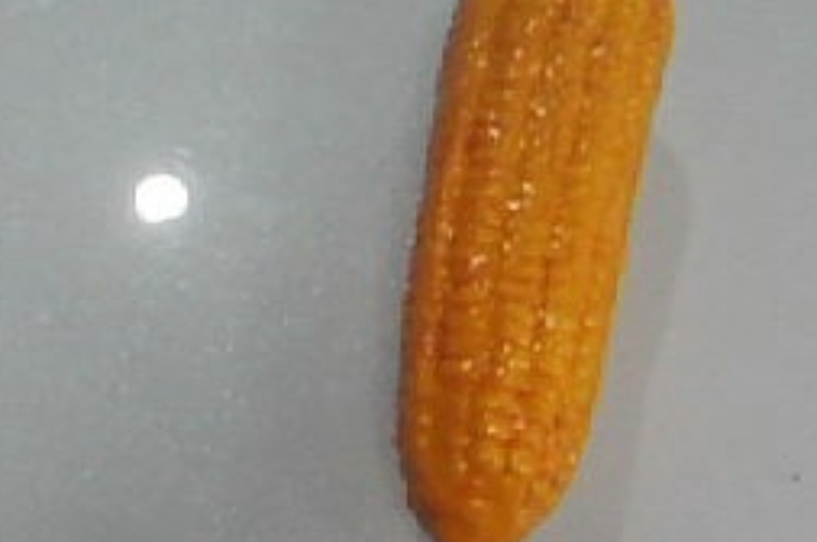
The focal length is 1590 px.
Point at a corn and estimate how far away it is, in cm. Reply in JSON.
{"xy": [563, 33], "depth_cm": 31.9}
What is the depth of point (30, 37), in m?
0.37
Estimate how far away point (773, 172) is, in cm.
35.6
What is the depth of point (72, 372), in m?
0.34
